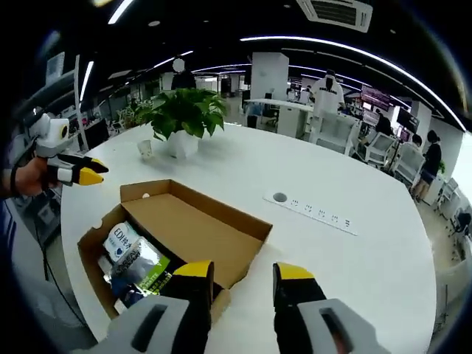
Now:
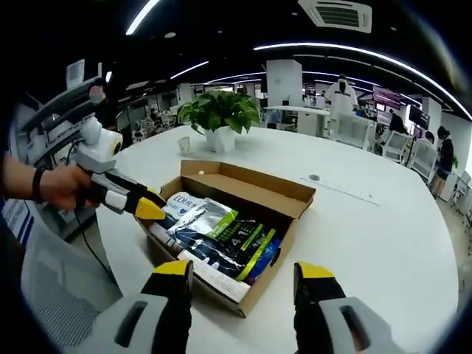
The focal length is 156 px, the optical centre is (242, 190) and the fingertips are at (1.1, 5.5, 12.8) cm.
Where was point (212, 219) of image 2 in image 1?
[143, 266]
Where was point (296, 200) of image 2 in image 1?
[249, 237]
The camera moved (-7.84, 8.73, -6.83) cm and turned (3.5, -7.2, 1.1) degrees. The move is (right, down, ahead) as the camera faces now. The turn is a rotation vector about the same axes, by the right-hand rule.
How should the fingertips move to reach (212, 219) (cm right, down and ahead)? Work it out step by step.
In image 1: (143, 266)
Lens distortion: too large to triangulate
Depth by eye: about 27.0 cm
Right of the camera: about -5.4 cm
Down from the camera: about 5.2 cm
Offset = (right, down, depth) - fingertips = (-5.4, 5.2, 27.0) - (1.1, 5.5, 12.8) = (-6.5, -0.3, 14.2) cm
If I closed now, would that point be between the fingertips? no
